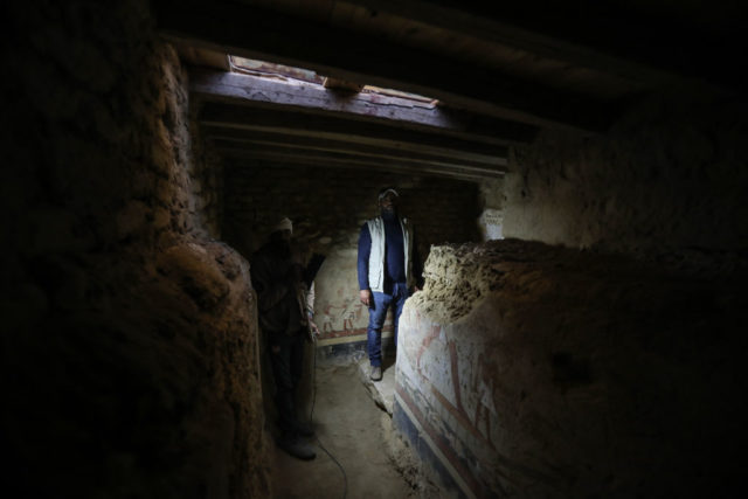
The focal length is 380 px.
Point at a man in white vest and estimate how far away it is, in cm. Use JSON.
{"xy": [386, 271], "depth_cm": 360.2}
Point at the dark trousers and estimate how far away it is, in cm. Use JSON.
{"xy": [286, 376], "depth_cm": 290.1}
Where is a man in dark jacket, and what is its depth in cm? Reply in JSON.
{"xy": [284, 328], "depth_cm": 288.9}
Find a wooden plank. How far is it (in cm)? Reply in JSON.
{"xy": [351, 105], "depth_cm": 233.0}
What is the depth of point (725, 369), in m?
1.35
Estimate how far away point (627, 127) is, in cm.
208.1
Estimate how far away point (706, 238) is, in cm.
182.3
